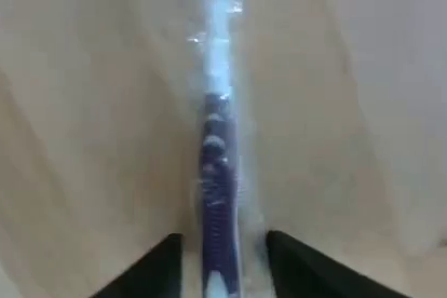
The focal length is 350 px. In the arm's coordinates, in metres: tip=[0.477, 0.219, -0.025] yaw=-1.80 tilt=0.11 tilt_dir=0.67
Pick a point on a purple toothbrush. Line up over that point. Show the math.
Purple toothbrush: at (216, 185)
Where the gripper would land: (235, 251)
Error right in the image: about -0.005 m
Error up in the image: about 0.023 m
Image right, in the arm's axes = (cos(yaw), sin(yaw)) = (cos(-1.80), sin(-1.80)) = (-0.227, -0.974)
Image up, in the arm's axes = (-sin(yaw), cos(yaw)) = (0.974, -0.227)
Move = error right * image right + error up * image up = -0.005 * (-0.227, -0.974) + 0.023 * (0.974, -0.227) = (0.024, 0.000) m
Target = tip + move = (0.477, 0.219) + (0.024, 0.000) = (0.501, 0.219) m
Distance to move = sqrt(0.024^2 + 0.000^2) = 0.024 m
Lined up before moving (within 0.02 m)? 0.024 >= 0.02, so no
